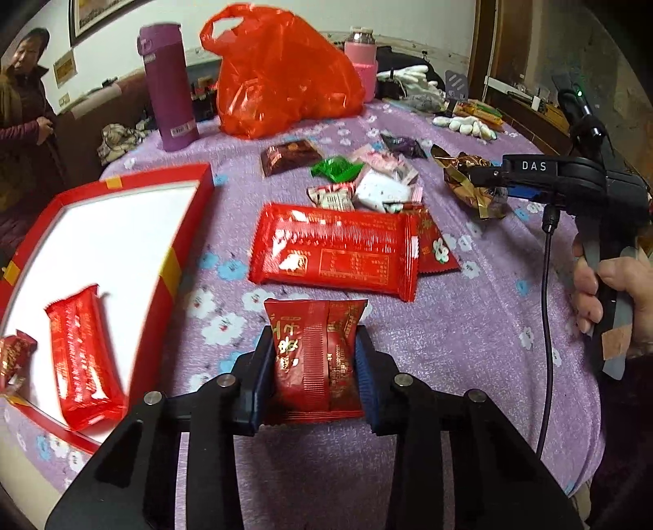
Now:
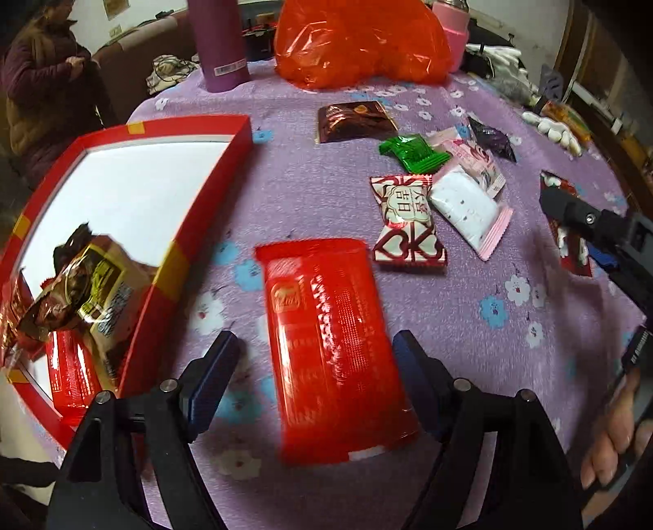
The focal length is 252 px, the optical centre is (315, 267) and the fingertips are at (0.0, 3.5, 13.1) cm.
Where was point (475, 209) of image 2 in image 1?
[393, 194]
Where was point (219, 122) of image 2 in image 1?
[186, 170]
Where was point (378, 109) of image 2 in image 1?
[306, 145]
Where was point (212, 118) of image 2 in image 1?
[179, 168]
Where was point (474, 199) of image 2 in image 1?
[391, 188]
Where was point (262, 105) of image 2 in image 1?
[216, 156]
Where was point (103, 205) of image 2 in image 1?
[90, 250]
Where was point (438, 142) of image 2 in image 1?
[355, 157]
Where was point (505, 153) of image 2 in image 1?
[415, 154]
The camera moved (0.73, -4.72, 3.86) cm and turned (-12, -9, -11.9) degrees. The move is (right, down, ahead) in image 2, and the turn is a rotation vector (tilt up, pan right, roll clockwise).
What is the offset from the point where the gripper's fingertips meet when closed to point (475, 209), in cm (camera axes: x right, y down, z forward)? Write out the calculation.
Same point in image 1: (393, 194)
Lens distortion: too large to triangulate
Depth ≈ 13.7 cm
Right of the camera ≈ 10.5 cm
Down from the camera ≈ -3.8 cm
Offset = (right, down, depth) − fingertips = (10.5, -3.8, 13.7) − (0.0, 3.5, 13.1) = (10.5, -7.3, 0.6) cm
Would the fingertips close on that exact spot? no
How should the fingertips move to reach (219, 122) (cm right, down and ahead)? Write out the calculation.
Same point in image 1: (186, 170)
Lens distortion: too large to triangulate
Depth ≈ 17.0 cm
Right of the camera ≈ -7.9 cm
Down from the camera ≈ -12.0 cm
Offset = (right, down, depth) − fingertips = (-7.9, -12.0, 17.0) − (0.0, 3.5, 13.1) = (-7.9, -15.5, 3.9) cm
Would the fingertips close on that exact spot? no
